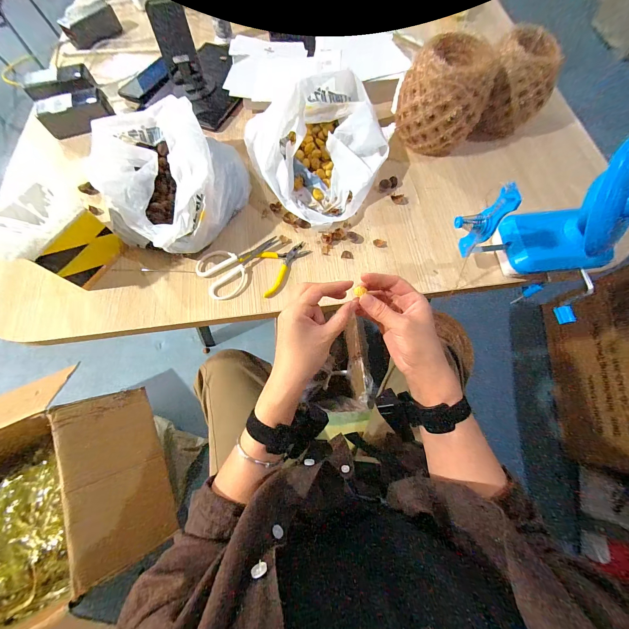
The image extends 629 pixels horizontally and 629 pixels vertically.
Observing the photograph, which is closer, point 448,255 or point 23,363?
point 448,255

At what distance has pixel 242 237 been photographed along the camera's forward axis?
1.628 feet

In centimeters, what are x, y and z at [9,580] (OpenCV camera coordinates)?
(-81.3, 70.7, 72.5)

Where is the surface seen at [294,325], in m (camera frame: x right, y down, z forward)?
(-0.023, 0.013, 0.314)

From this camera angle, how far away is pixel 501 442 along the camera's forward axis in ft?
1.90

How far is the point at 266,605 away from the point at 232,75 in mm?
818

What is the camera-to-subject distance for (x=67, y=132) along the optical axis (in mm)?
578

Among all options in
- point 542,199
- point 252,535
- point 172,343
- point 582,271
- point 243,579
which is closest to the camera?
point 243,579

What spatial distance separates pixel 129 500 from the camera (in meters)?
0.72

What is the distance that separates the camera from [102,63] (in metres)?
0.68

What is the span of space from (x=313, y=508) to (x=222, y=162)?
20.59 inches

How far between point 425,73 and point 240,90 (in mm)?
364

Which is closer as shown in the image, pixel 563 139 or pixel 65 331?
pixel 65 331

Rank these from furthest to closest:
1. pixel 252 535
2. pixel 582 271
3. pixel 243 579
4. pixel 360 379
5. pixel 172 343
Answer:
1. pixel 172 343
2. pixel 360 379
3. pixel 582 271
4. pixel 252 535
5. pixel 243 579

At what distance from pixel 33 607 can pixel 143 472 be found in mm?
438

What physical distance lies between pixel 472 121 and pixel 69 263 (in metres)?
0.71

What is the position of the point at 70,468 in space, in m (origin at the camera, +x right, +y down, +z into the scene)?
(-0.589, 0.372, 0.659)

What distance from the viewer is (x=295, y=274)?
45.9cm

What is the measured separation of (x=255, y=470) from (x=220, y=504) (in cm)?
4.9

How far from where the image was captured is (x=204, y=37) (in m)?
0.72

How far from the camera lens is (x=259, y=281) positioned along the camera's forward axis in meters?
0.46

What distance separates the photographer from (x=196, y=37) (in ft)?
2.35

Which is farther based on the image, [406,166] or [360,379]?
[360,379]
